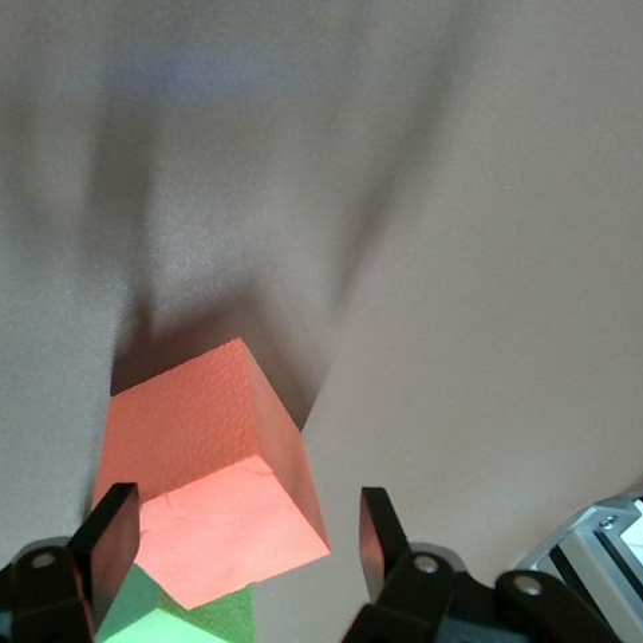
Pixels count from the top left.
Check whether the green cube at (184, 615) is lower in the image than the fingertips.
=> yes
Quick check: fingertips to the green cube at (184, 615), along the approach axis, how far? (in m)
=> 0.031
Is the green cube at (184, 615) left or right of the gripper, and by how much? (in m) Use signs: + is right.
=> -0.027
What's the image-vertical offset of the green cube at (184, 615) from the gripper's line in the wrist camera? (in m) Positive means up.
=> -0.052
